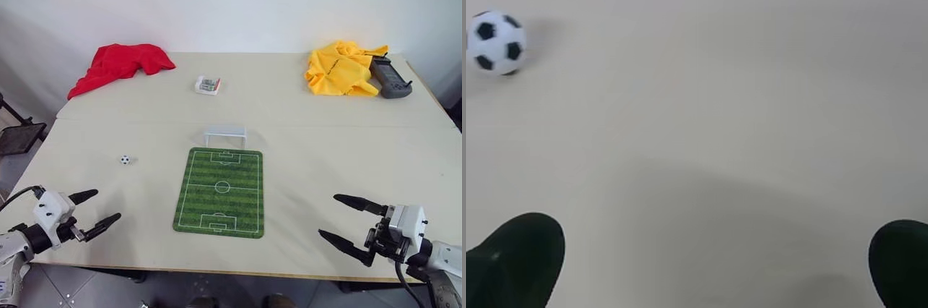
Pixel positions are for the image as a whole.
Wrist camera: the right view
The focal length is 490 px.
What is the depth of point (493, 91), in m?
0.19
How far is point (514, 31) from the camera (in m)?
0.19
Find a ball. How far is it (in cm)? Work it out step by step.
Location: (493, 41)
Edges: (496, 10), (496, 74)
Apparent size = 74 - 10 = 64 px
Actual size ≈ 2.6 cm
Distance from the camera = focal length · actual size / apparent size = 490 · 2.6 / 64 = 19.9 cm
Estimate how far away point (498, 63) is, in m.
0.19
